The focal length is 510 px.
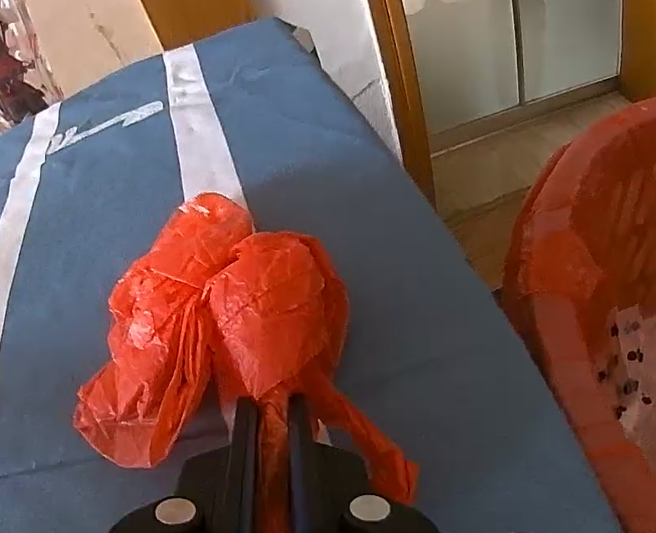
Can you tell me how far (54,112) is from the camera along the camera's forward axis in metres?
0.39

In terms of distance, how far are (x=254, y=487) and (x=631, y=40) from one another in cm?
175.0

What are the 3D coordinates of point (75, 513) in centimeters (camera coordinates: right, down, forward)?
(-8.0, 8.0, 13.4)

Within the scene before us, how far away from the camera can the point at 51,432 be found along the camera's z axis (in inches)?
6.26

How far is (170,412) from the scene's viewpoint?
0.433 feet

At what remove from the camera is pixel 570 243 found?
178mm

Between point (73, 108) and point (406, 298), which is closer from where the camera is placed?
point (406, 298)

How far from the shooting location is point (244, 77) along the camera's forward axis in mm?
328

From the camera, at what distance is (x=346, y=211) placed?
0.21 metres

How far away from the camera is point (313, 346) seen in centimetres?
12.5

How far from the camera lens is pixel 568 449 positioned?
120 mm

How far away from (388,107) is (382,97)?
0.090ft

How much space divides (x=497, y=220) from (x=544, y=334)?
115.0 cm

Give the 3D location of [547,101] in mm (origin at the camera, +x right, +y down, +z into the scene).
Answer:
(707, -524, 1448)

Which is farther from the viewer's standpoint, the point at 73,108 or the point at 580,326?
the point at 73,108

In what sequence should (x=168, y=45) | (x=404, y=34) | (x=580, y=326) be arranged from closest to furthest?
1. (x=580, y=326)
2. (x=168, y=45)
3. (x=404, y=34)

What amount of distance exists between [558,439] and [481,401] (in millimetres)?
26

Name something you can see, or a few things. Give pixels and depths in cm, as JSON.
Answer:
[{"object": "orange lined laundry-style basket", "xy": [642, 211], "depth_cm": 25.1}, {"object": "tied orange plastic bag", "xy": [224, 317], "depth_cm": 13.1}]
